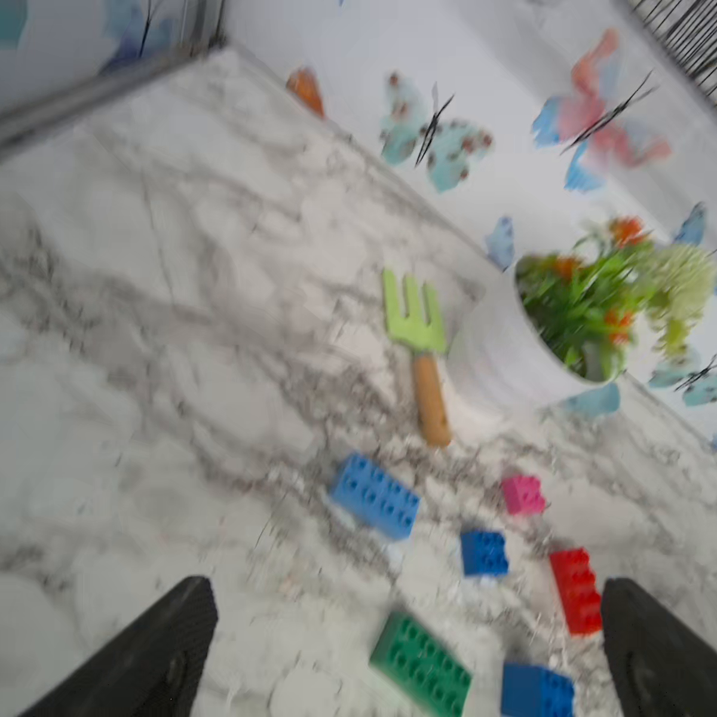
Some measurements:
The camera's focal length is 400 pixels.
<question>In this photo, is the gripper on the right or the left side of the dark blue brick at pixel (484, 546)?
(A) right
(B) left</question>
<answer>(B)</answer>
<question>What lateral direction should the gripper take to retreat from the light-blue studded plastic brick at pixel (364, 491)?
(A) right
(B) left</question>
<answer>(A)</answer>
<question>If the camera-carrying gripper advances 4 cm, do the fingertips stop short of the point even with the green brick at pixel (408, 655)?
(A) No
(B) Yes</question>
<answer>(B)</answer>
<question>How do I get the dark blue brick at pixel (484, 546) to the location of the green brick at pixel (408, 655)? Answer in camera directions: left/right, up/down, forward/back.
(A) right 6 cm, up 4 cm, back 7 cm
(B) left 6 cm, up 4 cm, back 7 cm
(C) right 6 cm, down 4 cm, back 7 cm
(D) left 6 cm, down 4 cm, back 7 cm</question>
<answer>(D)</answer>
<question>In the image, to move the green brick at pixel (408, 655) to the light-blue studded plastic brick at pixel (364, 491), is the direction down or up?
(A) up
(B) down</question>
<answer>(A)</answer>
